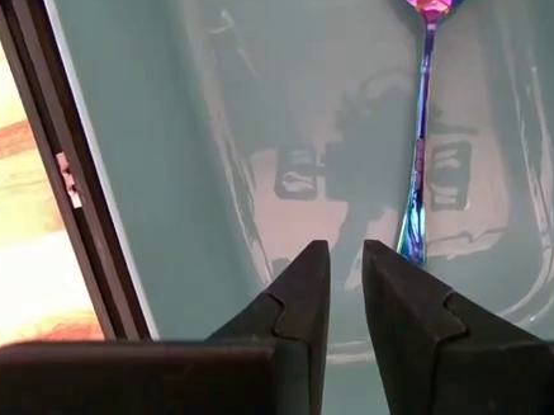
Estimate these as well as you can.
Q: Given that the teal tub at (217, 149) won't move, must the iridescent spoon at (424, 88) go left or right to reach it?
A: Left.
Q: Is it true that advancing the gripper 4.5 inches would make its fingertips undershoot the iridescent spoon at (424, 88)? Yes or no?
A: No.
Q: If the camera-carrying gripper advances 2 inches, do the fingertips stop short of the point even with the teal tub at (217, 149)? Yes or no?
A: Yes.
